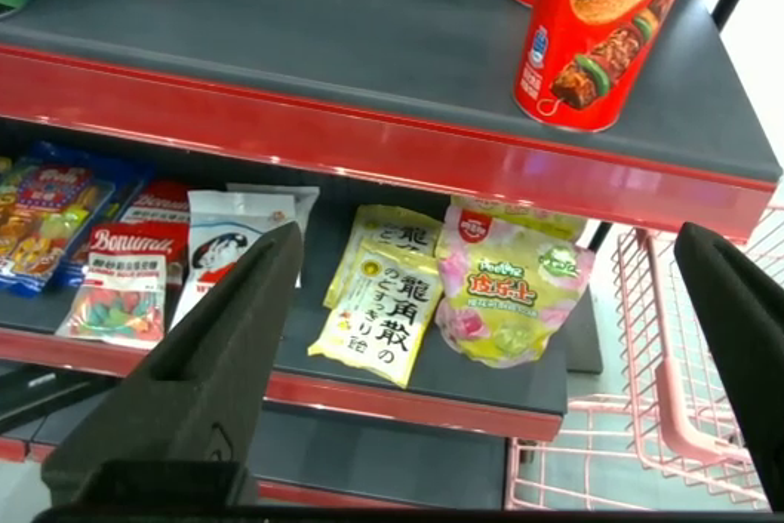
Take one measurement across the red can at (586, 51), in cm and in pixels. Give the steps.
Physical span ~ 6.0 cm
Endpoints: (527, 39), (642, 63)
Apparent span = sqrt((642 - 527)**2 + (63 - 39)**2) = 117 px
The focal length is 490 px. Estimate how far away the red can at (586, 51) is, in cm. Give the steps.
Distance = focal length * physical span / apparent span = 490 * 6.0 / 117 = 25.1 cm
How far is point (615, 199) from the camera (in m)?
0.29
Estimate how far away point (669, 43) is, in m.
0.36
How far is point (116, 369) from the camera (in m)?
0.62
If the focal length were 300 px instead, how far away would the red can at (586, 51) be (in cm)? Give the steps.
Distance = focal length * physical span / apparent span = 300 * 6.0 / 117 = 15.4 cm
